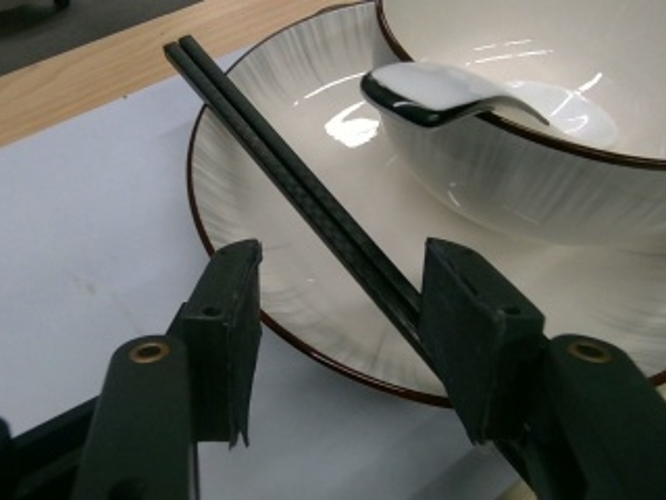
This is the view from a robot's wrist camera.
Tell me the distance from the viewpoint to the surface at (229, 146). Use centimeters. 16.5 centimeters
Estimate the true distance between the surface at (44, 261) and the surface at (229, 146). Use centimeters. 8.3 centimeters
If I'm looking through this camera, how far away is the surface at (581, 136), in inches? 6.3 inches
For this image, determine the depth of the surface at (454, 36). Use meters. 0.158 meters
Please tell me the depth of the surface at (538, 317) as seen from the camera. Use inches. 2.8 inches
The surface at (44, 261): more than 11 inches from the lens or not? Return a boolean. False
